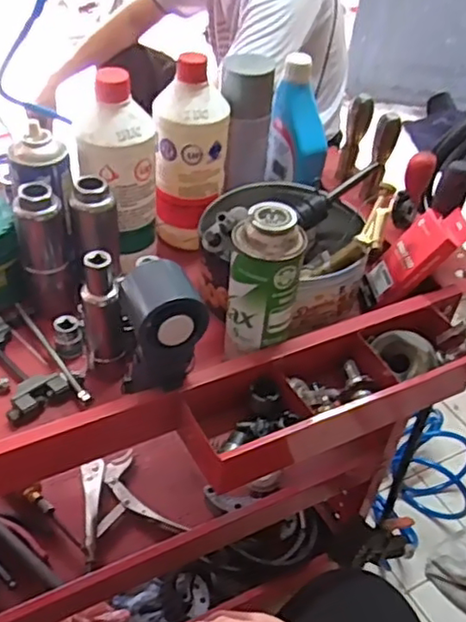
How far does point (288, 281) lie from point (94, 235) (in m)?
0.224

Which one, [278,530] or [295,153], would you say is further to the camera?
[278,530]

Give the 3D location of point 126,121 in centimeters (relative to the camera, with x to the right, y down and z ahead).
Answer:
(-11.1, -19.4, 67.2)

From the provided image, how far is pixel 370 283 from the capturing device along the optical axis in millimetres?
757

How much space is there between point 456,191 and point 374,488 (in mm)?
473

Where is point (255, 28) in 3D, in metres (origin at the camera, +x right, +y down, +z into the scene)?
(0.044, -0.569, 1.354)

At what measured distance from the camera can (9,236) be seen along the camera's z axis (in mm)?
672

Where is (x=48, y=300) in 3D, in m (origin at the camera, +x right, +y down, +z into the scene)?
(-0.204, -0.011, 0.695)

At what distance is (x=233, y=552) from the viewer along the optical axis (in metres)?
1.054

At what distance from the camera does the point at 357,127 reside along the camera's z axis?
86.0cm

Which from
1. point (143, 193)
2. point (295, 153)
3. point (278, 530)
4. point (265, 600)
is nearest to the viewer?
point (143, 193)

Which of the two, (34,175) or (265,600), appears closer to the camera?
(34,175)

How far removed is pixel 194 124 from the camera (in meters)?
0.721

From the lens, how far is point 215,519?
33.05 inches

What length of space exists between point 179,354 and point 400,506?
0.920 metres

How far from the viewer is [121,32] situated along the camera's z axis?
1.711m

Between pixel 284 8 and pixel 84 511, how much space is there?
1.060 metres

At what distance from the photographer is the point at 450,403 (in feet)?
5.226

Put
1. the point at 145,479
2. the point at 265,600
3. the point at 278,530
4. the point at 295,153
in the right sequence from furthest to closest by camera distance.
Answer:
1. the point at 278,530
2. the point at 265,600
3. the point at 145,479
4. the point at 295,153

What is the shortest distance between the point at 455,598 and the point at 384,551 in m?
0.367

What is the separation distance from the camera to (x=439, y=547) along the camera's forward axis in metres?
1.239

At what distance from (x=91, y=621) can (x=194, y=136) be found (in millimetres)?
736

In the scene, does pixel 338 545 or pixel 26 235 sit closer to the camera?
pixel 26 235
